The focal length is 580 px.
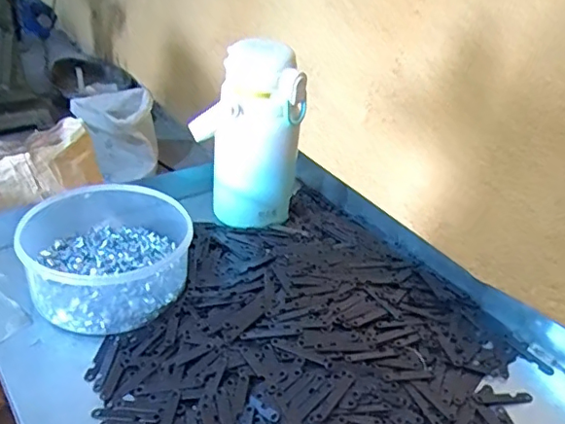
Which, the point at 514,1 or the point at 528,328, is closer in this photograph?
the point at 528,328

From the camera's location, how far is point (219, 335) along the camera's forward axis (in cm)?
48.7

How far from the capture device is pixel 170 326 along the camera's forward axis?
0.500m

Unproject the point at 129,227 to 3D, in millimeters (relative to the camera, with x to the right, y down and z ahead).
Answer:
(-162, 16, 613)

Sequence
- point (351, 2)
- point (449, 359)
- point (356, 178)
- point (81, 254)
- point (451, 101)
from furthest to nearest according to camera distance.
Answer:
point (356, 178)
point (351, 2)
point (451, 101)
point (81, 254)
point (449, 359)

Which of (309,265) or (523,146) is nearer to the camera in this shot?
(309,265)

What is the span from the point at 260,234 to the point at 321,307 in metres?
0.139

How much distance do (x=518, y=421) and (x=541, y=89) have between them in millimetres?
969

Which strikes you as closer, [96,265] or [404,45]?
[96,265]

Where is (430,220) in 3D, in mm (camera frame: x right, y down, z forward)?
(416, 23, 1622)

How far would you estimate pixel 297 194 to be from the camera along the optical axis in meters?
0.713

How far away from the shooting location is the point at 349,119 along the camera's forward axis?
1.811 meters

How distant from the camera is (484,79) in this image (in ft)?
4.464

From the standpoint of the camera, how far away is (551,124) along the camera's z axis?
124.1cm

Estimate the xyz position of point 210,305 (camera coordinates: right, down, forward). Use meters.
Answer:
(-0.065, 0.085, 0.522)

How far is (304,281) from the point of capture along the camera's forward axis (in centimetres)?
55.0

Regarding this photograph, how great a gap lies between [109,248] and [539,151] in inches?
41.77

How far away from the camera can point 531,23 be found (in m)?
1.210

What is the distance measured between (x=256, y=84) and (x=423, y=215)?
3.803 ft

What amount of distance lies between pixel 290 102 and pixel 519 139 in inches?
36.81

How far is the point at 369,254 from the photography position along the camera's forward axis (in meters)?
0.591

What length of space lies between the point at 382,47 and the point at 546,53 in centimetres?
46.8

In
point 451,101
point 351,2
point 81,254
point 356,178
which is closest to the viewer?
point 81,254
